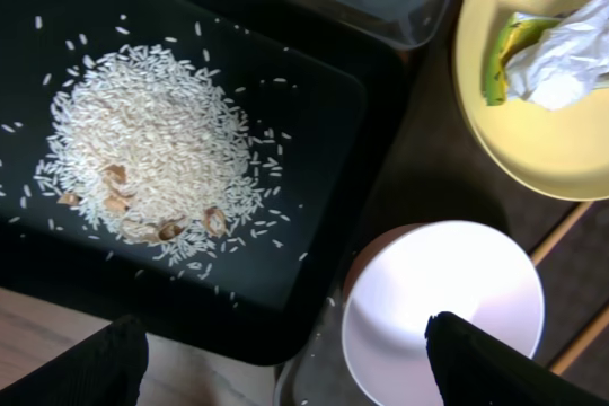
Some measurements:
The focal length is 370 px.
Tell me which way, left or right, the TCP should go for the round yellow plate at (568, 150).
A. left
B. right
B.

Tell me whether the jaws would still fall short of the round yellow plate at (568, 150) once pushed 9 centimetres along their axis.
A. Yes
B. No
A.

